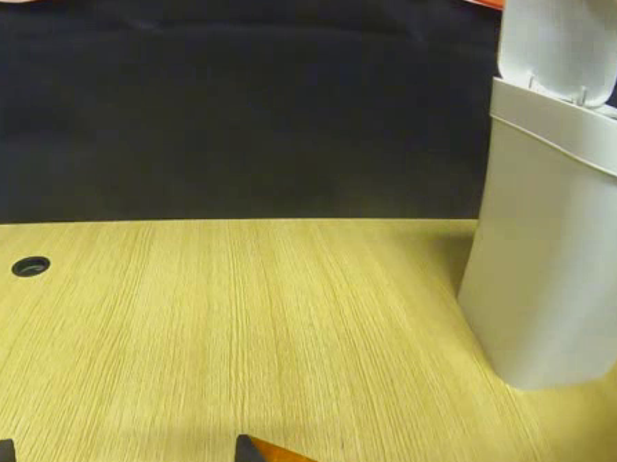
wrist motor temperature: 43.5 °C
[request] Estimate the distance from the camera to the surface at 272,366. In cm, please. Answer in JSON.
[reply] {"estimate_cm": 35.5}
[request] Estimate depth: the light wood-grain desk at 202,346. In cm, please. Answer in JSON.
[reply] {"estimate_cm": 36.0}
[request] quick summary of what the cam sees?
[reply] A light wood-grain tabletop with an open white plastic container on the right, a round dark fitting on the left, a dark backdrop behind, and bits of orange and black at the edges.
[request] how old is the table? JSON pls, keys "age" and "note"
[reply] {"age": null, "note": "can't tell the table's age from a photo"}
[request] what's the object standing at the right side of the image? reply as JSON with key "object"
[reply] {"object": "white plastic bin with its lid open"}
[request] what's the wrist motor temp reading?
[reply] 43.5 °C
[request] Any idea how far the light wood-grain desk at 202,346 is from the surface at 272,366, in cm? Answer in JSON.
[reply] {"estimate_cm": 6.4}
